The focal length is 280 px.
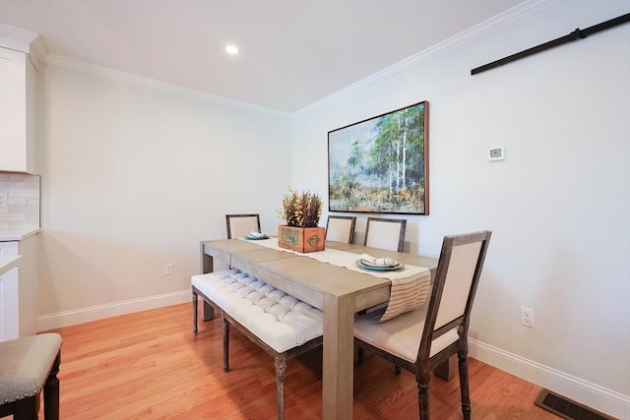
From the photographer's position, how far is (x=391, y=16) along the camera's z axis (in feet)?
6.16

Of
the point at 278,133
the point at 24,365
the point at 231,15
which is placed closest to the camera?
the point at 24,365

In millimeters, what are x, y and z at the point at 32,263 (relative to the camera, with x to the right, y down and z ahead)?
(-2263, 426, 2209)

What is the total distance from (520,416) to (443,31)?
8.17 ft

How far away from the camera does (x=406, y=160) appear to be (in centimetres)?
245

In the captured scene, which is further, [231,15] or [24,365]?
[231,15]

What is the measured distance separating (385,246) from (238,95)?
95.5 inches

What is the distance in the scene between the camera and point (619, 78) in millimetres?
1462

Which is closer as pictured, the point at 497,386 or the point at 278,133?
the point at 497,386

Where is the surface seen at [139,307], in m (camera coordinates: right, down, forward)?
(-1.81, 1.01, 2.84)

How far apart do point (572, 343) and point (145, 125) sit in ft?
12.7

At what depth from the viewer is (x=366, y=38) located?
84.1 inches

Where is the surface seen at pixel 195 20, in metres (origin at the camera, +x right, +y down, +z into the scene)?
(-0.83, -1.32, 1.91)

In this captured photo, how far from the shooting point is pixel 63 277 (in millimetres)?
2498

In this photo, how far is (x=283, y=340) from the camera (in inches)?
52.9

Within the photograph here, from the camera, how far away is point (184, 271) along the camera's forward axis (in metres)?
3.11

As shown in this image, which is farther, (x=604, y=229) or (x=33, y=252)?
(x=33, y=252)

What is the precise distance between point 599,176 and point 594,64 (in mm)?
630

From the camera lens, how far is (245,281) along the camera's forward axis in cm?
215

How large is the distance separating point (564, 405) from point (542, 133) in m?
1.58

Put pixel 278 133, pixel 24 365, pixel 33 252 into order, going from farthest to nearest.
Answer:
pixel 278 133
pixel 33 252
pixel 24 365

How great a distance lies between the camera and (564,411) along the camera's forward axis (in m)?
1.50

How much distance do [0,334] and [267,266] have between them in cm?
182
